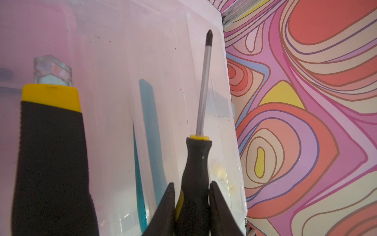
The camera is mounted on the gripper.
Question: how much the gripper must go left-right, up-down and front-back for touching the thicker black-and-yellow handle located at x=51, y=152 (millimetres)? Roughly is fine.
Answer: 90 mm left, 29 mm up and 7 mm forward

